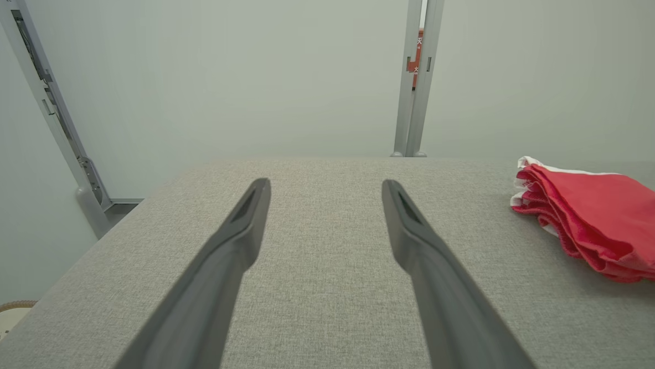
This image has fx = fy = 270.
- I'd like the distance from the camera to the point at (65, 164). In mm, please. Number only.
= 601
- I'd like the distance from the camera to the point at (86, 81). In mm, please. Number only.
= 703
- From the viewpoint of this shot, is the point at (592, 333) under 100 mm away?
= No.
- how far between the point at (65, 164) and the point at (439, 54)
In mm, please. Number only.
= 949
